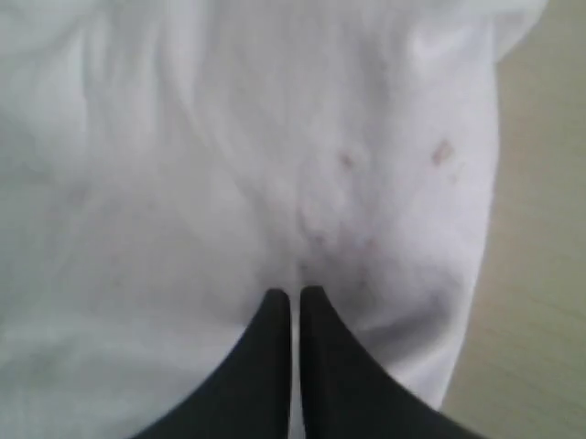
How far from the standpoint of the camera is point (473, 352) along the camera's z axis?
130 millimetres

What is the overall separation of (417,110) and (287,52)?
47mm

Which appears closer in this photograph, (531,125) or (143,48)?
(531,125)

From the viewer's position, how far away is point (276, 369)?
0.08 metres

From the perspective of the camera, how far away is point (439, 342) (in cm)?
12.7

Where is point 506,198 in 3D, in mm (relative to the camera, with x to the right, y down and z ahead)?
(61, 0, 130)

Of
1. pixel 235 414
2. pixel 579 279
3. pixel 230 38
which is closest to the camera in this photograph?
pixel 235 414

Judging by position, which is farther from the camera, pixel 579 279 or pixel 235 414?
pixel 579 279

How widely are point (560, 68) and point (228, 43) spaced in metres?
0.10

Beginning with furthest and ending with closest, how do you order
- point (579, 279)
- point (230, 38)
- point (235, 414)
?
point (230, 38)
point (579, 279)
point (235, 414)

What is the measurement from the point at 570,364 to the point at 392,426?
83mm

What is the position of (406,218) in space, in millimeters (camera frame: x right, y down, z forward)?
(33, 5, 130)

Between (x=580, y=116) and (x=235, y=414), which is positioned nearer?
(x=235, y=414)

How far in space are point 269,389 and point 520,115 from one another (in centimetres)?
10.4

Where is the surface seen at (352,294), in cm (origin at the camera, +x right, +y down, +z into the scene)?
(1.8, 2.9, 13.5)

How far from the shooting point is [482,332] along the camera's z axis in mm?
129

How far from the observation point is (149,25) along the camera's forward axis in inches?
6.38

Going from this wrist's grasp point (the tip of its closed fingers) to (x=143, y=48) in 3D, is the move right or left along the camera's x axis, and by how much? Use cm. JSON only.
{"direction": "left", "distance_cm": 5.5}

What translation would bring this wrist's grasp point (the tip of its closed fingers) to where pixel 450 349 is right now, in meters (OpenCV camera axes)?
(0.043, 0.009, 0.007)

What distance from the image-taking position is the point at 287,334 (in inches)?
3.66

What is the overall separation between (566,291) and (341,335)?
0.228 ft

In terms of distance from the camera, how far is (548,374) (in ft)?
0.39

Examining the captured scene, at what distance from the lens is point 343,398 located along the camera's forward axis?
0.227 ft

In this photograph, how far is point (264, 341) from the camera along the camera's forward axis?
8.8 cm

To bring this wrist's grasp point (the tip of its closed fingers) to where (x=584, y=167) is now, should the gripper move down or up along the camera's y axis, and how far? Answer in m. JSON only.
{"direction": "up", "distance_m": 0.042}

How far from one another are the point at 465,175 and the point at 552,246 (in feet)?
0.10

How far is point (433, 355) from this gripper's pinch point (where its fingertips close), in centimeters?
4.0
